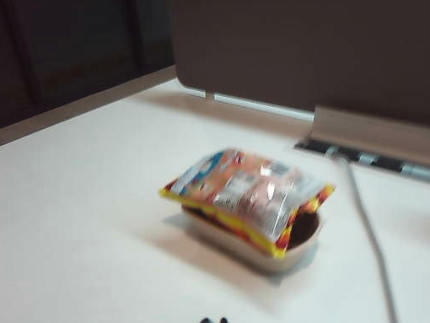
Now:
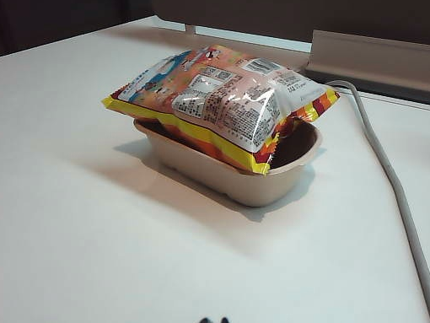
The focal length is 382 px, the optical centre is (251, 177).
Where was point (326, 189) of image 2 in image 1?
[327, 258]
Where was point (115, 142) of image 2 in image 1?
[161, 215]
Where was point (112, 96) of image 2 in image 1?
[165, 188]
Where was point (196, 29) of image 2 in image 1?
[215, 95]
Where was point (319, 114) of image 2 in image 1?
[320, 203]
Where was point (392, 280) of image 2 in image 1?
out of view
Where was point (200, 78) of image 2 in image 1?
[232, 180]
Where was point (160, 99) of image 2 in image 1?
[204, 196]
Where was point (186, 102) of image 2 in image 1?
[223, 201]
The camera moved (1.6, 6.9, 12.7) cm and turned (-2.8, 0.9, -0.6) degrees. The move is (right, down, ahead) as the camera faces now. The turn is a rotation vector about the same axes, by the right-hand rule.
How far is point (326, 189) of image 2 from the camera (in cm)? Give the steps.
In image 1: (327, 258)
Lens distortion: small
Corrected for the turn = (327, 258) rotated by (2.8, -0.9, 0.6) degrees = (319, 239)
Disparity in y = 239 - 189 = 50 px
Pixels from centre = 239 - 177 = 62 px
Depth = (focal length · move down - pixels from centre · move ahead) / disparity = (382 · 6.9 - 62 · 12.7) / 50 = (2635.8 - 787.4) / 50 = 1848.4 / 50 = 37.0 cm
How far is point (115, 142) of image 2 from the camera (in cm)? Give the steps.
In image 1: (161, 215)
Lens distortion: small
Corrected for the turn = (161, 215) rotated by (2.8, -0.9, 0.6) degrees = (155, 195)
Disparity in y = 195 - 142 = 53 px
Pixels from centre = 195 - 177 = 18 px
Depth = (focal length · move down - pixels from centre · move ahead) / disparity = (382 · 6.9 - 18 · 12.7) / 53 = (2635.8 - 228.6) / 53 = 2407.2 / 53 = 45.4 cm
